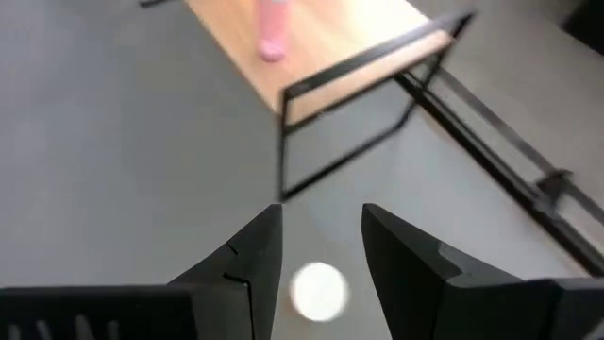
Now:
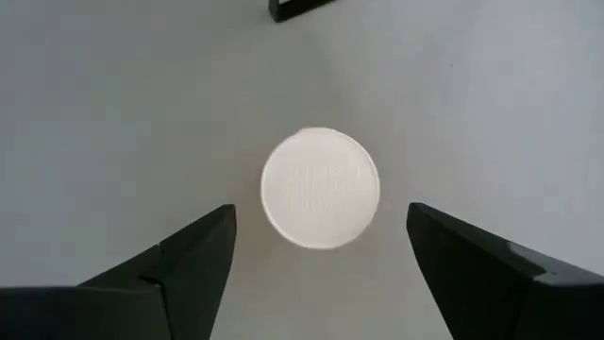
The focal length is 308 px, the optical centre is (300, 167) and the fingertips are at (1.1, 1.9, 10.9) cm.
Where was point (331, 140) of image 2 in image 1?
[324, 270]
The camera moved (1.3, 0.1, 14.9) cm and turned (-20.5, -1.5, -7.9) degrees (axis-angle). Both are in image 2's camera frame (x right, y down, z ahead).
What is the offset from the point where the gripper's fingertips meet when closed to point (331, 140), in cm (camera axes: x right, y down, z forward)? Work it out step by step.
Match in image 1: (324, 270)
Lens distortion: small, but the parallax is too slight for a reliable depth
Depth: about 10.6 cm
Right of the camera = (x - centre x) * depth / focal length = (331 - 300) * 10.6 / 308 = 1.1 cm
Down from the camera = (y - centre y) * depth / focal length = (140 - 167) * 10.6 / 308 = -0.9 cm
From the fingertips = (right, down, depth) - fingertips = (1.1, -0.9, 10.6) - (1.1, 1.9, 10.9) = (0.0, -2.8, -0.3) cm
Between the fingers? no
